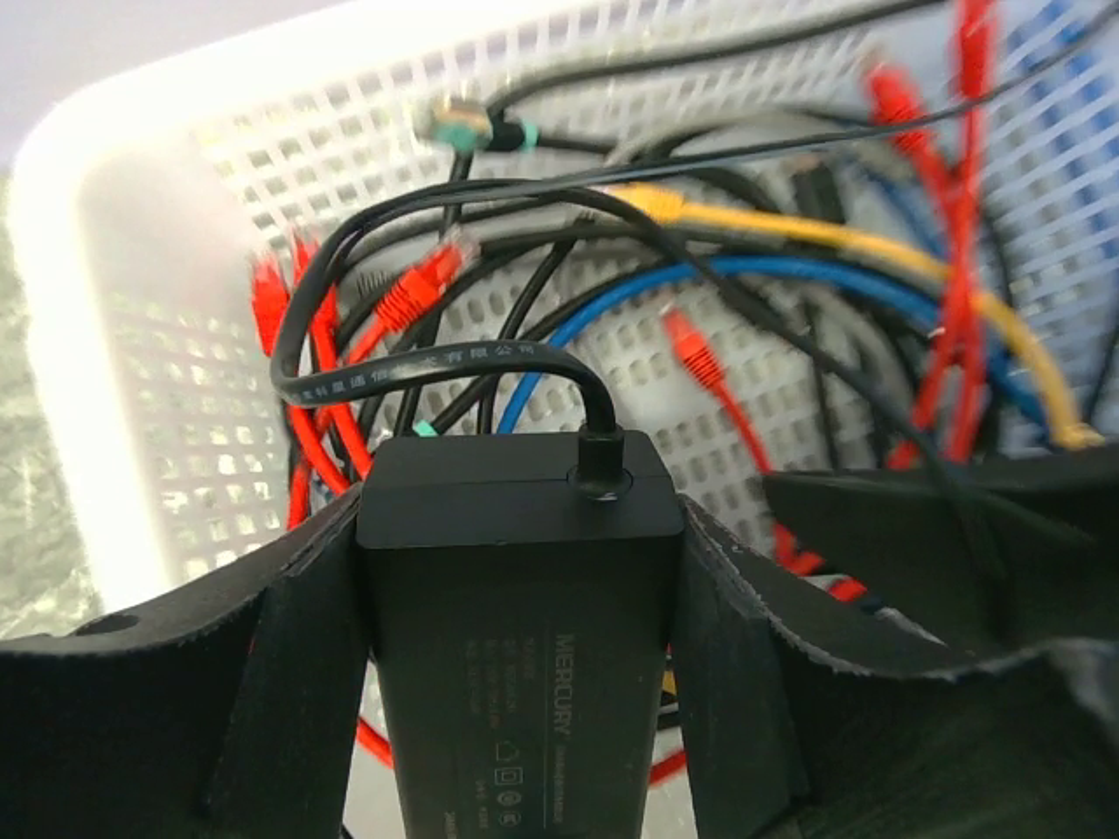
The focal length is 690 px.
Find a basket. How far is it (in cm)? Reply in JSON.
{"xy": [156, 348], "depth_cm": 20.5}
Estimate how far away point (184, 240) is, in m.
0.224
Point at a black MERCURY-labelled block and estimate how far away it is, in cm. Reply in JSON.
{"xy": [518, 682], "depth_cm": 13.2}
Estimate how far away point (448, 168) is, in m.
0.242
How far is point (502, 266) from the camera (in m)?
0.269
